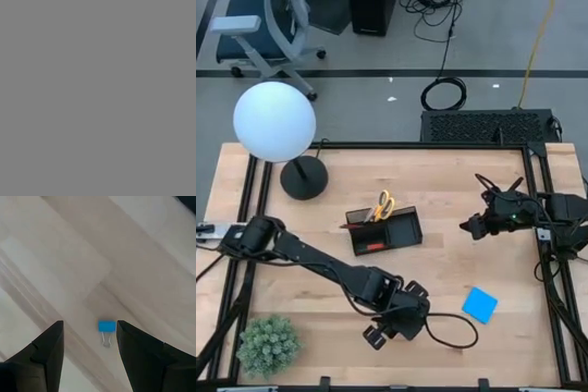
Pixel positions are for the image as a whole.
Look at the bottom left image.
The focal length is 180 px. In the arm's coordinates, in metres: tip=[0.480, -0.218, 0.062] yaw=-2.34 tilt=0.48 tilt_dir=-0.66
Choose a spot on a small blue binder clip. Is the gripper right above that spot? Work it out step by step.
Small blue binder clip: pixel (106, 326)
Spot straight below the gripper: (89, 323)
Gap right in the image ≈ 0.016 m
Gap up in the image ≈ -0.003 m
Image right, in the arm's axes = (cos(yaw), sin(yaw)) = (cos(-2.34), sin(-2.34)) = (-0.696, -0.718)
Image up, in the arm's axes = (-sin(yaw), cos(yaw)) = (0.718, -0.696)
Move = gap right * image right + gap up * image up = 0.016 * (-0.696, -0.718) + (-0.003) * (0.718, -0.696) = (-0.013, -0.009) m
Target = tip + move = (0.480, -0.218) + (-0.013, -0.009) = (0.467, -0.227) m
Distance to move = sqrt((-0.013)^2 + (-0.009)^2) = 0.016 m
Lined up (within 0.02 m)? 0.016 < 0.02, so yes
